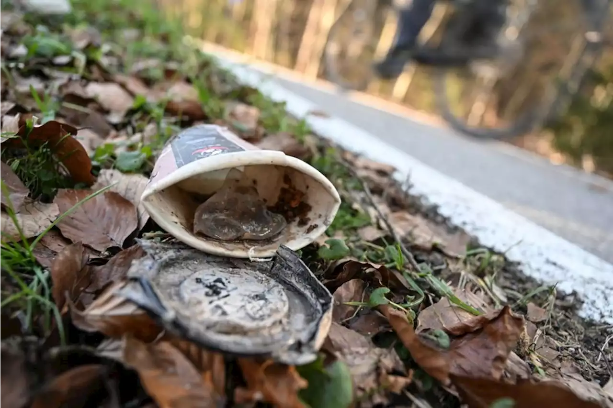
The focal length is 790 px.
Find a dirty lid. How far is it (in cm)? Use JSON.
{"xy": [233, 301], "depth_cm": 31.9}
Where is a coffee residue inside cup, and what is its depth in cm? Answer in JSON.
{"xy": [236, 213], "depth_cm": 38.6}
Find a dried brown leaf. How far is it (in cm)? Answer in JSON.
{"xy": [463, 348], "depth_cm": 33.7}
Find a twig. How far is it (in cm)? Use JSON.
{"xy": [383, 218], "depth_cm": 44.7}
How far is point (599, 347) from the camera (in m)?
0.384
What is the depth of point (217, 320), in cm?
30.3
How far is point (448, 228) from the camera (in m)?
0.489
